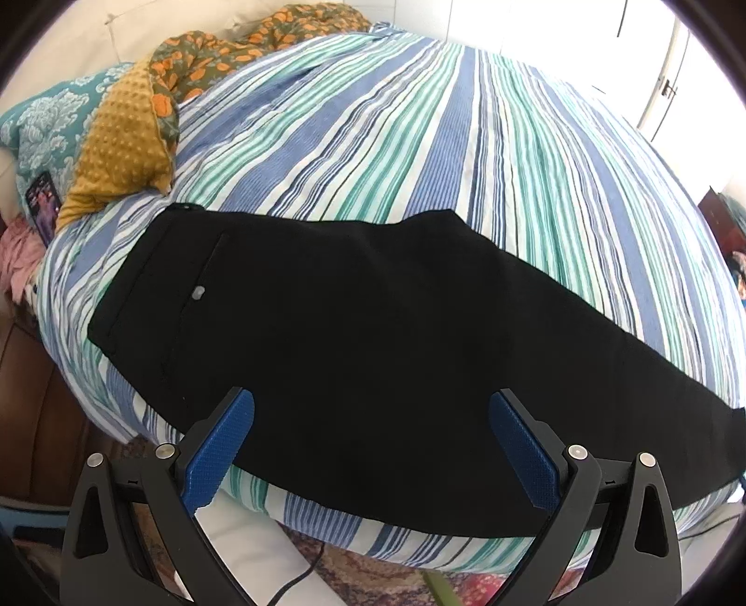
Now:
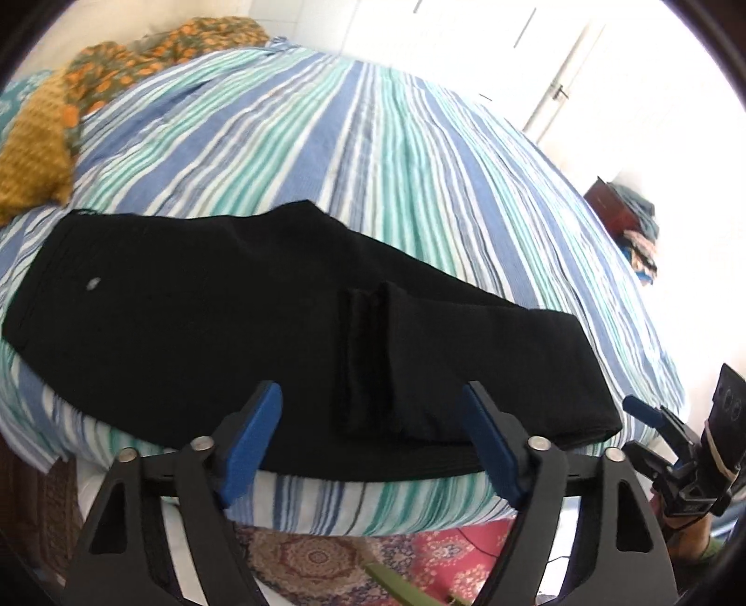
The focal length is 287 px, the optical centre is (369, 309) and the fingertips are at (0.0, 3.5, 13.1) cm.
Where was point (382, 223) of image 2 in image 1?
[525, 240]
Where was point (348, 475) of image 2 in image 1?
[457, 531]
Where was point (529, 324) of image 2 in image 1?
[656, 371]
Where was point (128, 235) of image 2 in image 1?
[239, 240]
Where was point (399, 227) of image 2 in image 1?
[542, 245]
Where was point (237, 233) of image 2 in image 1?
[369, 241]
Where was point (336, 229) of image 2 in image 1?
[482, 245]
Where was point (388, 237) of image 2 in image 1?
[532, 257]
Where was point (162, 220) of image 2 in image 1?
[276, 221]
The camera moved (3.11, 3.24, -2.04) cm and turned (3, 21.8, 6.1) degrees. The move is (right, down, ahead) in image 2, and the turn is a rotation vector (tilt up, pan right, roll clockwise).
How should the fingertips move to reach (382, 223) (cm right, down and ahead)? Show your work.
Match in image 1: (525, 240)
Lens distortion: too large to triangulate
Depth ≈ 33.8 cm
Right of the camera ≈ 1.6 cm
Down from the camera ≈ -10.3 cm
From the fingertips = (right, down, depth) - fingertips = (1.6, -10.3, 33.8) - (0.0, 3.5, 13.1) = (1.6, -13.8, 20.7) cm
Between the fingers? no
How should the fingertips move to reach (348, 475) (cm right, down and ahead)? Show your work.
Match in image 1: (457, 531)
Lens distortion: too large to triangulate
Depth ≈ 15.9 cm
Right of the camera ≈ -1.3 cm
Down from the camera ≈ 10.5 cm
From the fingertips = (right, down, depth) - fingertips = (-1.3, 10.5, 15.9) - (0.0, 3.5, 13.1) = (-1.3, 7.0, 2.8) cm
Between the fingers? no
